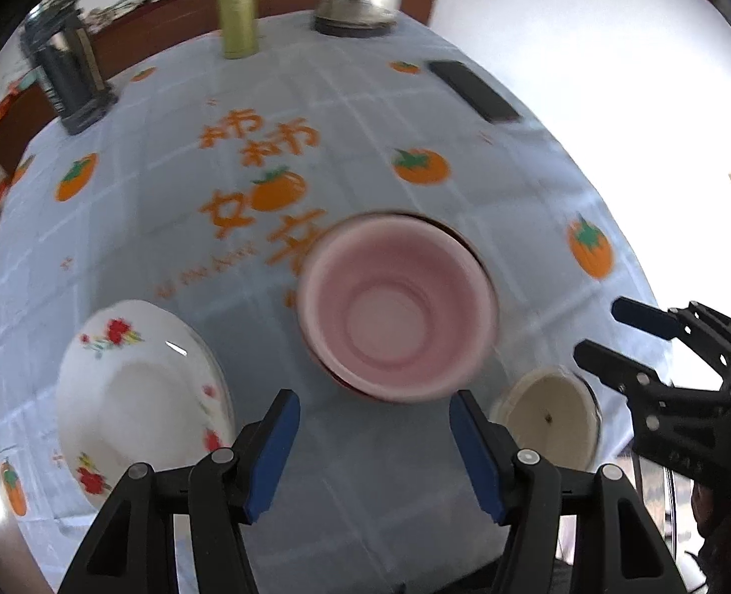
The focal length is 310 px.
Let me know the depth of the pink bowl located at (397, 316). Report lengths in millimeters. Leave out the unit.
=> 229
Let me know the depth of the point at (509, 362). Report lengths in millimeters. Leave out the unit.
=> 239
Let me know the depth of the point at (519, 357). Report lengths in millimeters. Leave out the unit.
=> 241
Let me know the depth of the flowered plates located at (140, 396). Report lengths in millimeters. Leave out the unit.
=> 184
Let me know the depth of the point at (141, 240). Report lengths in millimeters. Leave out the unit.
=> 245
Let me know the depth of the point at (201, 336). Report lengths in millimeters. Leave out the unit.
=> 222
